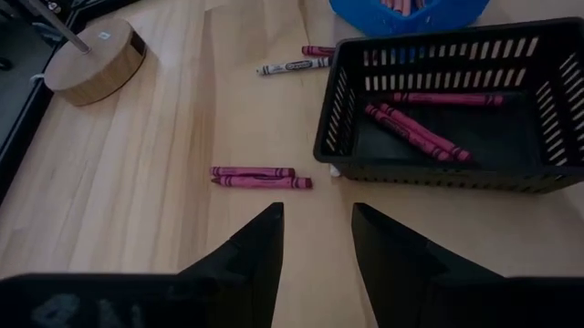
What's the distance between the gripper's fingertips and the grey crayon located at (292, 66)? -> 0.236 meters.
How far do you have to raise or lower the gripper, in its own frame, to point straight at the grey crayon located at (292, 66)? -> Up: 0.048 meters.
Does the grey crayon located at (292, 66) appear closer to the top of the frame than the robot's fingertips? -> Yes.
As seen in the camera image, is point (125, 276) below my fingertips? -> Yes.
